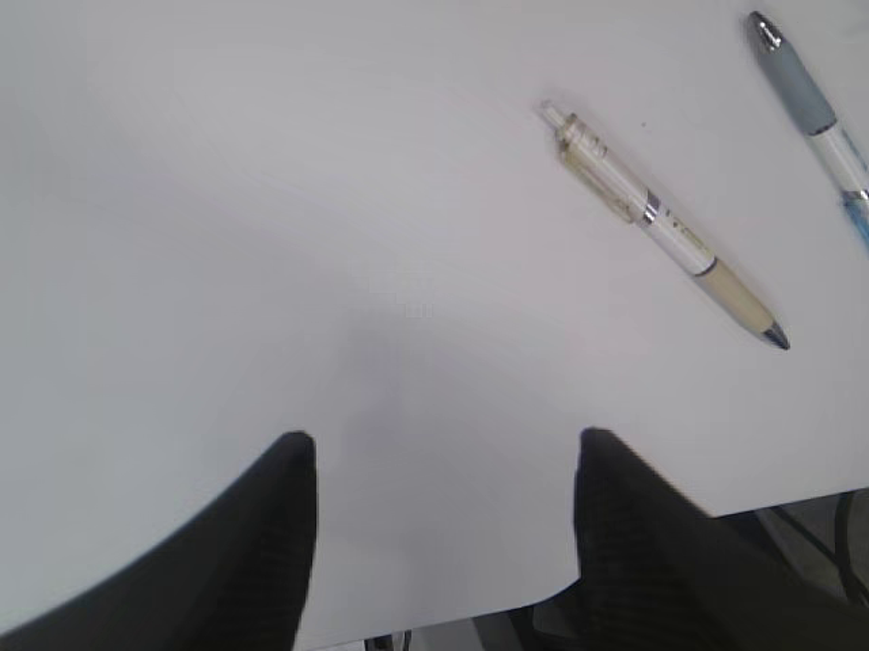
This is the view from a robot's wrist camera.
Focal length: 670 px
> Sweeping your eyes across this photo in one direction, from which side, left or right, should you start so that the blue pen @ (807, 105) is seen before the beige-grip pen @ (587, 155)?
Right.
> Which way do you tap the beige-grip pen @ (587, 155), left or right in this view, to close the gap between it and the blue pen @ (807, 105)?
Right.
